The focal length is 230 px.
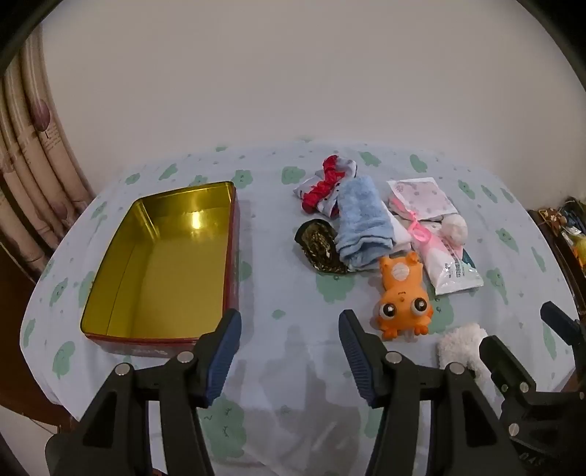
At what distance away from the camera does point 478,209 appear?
0.336 m

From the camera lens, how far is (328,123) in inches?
18.20

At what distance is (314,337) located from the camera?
207mm

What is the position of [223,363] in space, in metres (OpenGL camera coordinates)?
(-0.027, -0.045, -0.082)

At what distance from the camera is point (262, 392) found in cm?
17.2

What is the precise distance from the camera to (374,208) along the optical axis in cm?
23.9

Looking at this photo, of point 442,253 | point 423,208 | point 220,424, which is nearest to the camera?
point 220,424

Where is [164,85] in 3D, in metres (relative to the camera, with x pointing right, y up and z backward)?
(-0.304, 0.410, -0.372)

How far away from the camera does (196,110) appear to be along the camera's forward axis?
0.436 metres

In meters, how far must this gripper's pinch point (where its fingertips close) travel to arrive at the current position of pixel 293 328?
0.094

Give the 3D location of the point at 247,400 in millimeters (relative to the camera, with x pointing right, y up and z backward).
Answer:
(-37, -131, -167)

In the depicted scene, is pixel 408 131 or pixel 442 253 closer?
pixel 442 253

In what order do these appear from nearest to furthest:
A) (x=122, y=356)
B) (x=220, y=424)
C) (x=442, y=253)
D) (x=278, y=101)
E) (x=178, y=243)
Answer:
(x=220, y=424)
(x=122, y=356)
(x=442, y=253)
(x=178, y=243)
(x=278, y=101)

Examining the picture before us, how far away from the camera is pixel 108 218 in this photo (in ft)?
1.178

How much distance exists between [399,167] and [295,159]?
0.227 meters

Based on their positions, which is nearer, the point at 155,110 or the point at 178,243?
the point at 178,243

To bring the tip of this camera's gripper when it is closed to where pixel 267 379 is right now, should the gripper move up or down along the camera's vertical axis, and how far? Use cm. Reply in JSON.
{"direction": "down", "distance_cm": 7.9}

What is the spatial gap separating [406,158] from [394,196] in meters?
0.244

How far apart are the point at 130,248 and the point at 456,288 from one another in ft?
1.471

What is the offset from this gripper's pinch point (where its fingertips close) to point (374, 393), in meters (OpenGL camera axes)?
(0.029, -0.013, 0.069)

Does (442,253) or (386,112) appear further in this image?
(386,112)

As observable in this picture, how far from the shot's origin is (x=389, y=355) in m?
0.075

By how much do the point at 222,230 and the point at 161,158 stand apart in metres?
0.416

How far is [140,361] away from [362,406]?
0.743 feet

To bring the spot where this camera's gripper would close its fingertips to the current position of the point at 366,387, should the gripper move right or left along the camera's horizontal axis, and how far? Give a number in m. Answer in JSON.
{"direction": "right", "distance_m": 0.029}

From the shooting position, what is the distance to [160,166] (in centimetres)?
49.5

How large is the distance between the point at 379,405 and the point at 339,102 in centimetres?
53.9
